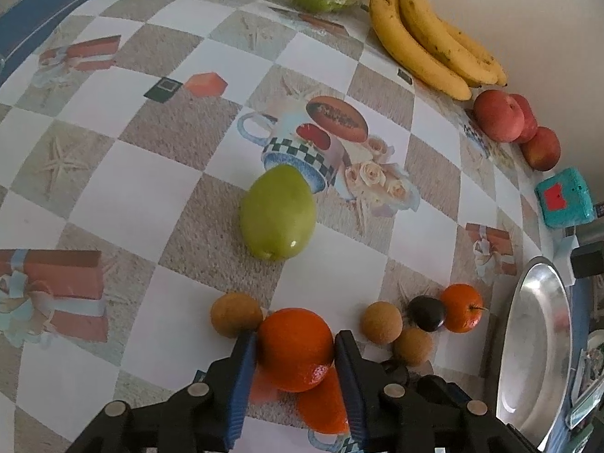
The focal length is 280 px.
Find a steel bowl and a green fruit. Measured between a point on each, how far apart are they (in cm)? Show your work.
Steel bowl: at (517, 375), depth ≈ 22.0 cm
Green fruit: at (278, 208), depth ≈ 13.2 cm
Offset in the image plane ≈ 29.9 cm
Depth offset = 22.0 - 13.2 = 8.8 cm
Total distance = sqrt(offset in the image plane^2 + depth offset^2) = sqrt(29.9^2 + 8.8^2) = 31.2 cm
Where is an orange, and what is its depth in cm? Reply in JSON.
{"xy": [296, 340], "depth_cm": 11.6}
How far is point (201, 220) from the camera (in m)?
0.153
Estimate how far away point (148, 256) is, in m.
0.140
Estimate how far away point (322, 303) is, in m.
0.166
